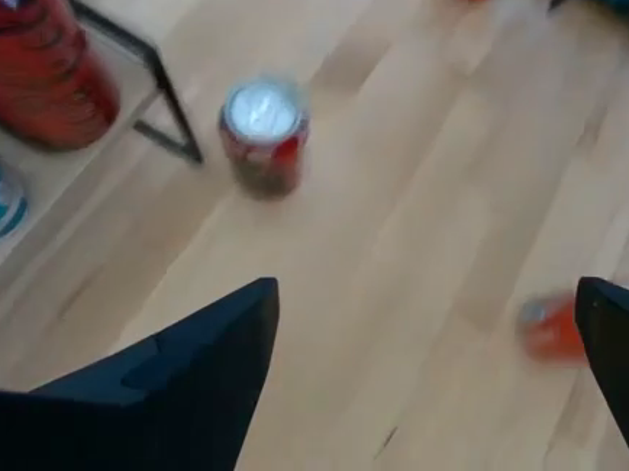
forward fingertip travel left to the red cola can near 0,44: 9.3 cm
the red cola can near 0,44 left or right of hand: Left
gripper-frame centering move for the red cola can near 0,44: Left: 15.6 cm and up: 5.6 cm
